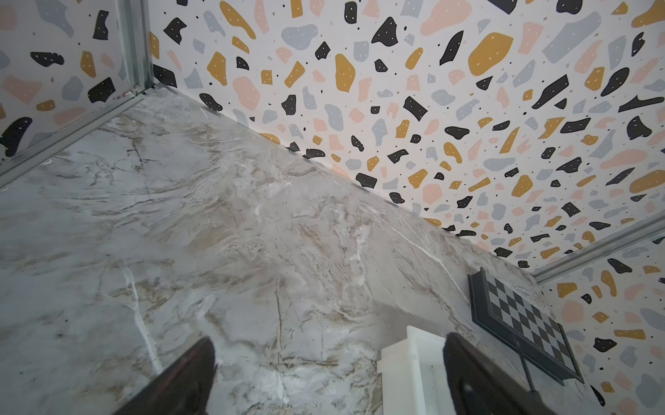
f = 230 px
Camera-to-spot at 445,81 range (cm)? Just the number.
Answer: 43.8
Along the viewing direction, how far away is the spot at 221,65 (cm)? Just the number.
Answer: 45.5
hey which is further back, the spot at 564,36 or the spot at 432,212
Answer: spot at 432,212
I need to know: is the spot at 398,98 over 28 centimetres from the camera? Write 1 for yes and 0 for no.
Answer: 1
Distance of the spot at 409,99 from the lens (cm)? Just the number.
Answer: 46.6
